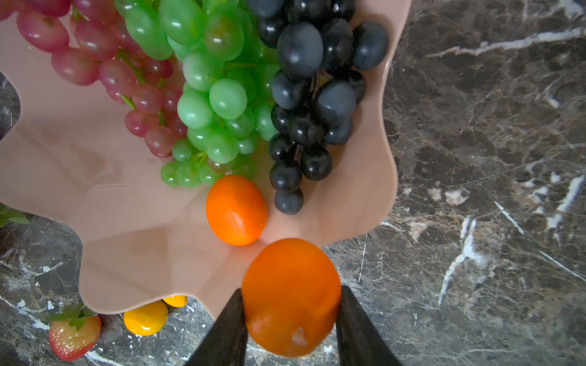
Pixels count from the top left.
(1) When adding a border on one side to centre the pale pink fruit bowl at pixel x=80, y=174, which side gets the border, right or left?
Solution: Left.
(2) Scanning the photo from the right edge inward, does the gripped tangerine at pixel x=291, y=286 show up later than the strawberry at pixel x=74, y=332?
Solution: No.
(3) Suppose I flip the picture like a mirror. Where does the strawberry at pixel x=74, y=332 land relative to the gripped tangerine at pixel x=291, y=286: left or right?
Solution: Right.
